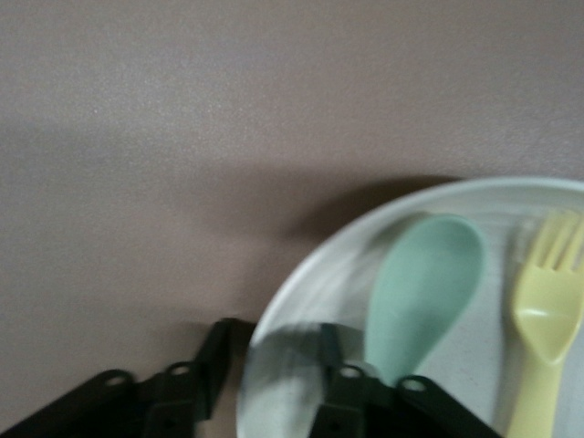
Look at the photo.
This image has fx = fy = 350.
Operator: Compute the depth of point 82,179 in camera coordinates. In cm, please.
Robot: 14.4
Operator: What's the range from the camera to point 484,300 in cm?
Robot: 14.7
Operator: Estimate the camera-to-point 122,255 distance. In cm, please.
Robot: 15.0
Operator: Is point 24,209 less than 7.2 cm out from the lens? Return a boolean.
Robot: false
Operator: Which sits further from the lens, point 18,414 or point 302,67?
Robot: point 18,414
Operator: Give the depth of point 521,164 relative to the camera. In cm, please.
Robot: 14.3
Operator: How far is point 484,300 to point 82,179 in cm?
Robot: 17.4
